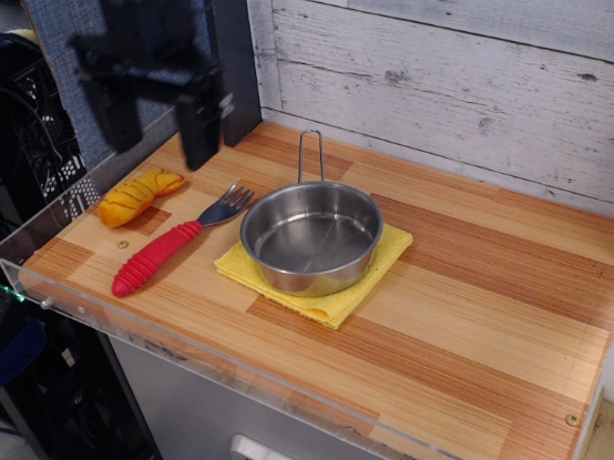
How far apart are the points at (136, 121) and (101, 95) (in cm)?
3.7
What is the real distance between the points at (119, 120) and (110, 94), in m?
0.018
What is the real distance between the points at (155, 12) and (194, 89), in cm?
4.3
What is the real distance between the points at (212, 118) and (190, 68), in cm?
3.3
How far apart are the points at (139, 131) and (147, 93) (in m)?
0.049
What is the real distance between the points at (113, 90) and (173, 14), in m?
0.061
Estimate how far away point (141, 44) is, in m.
0.360
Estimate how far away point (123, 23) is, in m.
0.356
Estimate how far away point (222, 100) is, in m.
0.372
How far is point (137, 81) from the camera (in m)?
0.390
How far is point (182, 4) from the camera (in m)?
0.376
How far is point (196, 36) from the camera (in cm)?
39.5
